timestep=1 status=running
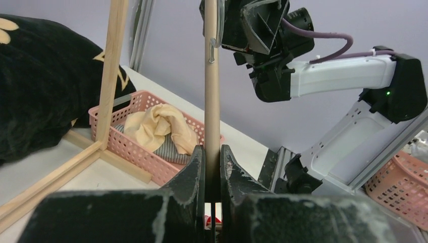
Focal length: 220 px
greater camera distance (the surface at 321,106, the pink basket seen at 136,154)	The surface at 321,106
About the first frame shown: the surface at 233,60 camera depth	0.828 metres
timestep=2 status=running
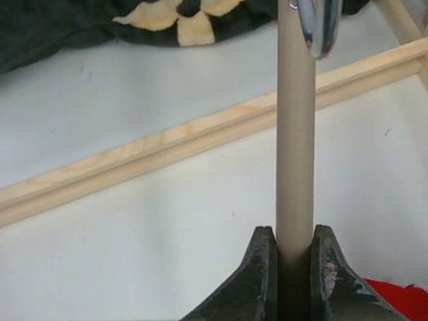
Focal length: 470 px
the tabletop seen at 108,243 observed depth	0.426 metres
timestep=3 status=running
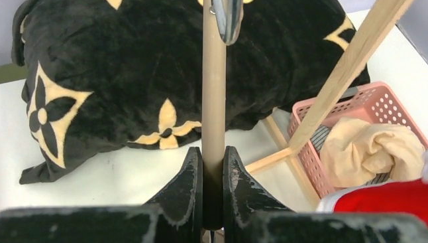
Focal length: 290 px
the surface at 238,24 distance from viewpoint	0.116 metres
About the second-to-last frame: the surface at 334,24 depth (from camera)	0.113 metres
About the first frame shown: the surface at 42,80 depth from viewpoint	0.414 metres
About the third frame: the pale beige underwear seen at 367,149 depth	0.483 metres
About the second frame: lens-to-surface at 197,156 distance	0.447 metres
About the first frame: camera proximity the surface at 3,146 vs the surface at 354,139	The surface at 3,146
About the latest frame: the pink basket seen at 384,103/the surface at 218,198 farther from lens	The pink basket seen at 384,103
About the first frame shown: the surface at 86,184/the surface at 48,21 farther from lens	The surface at 48,21
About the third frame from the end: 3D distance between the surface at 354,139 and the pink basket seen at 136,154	0.480 metres
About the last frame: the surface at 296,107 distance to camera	0.521 metres
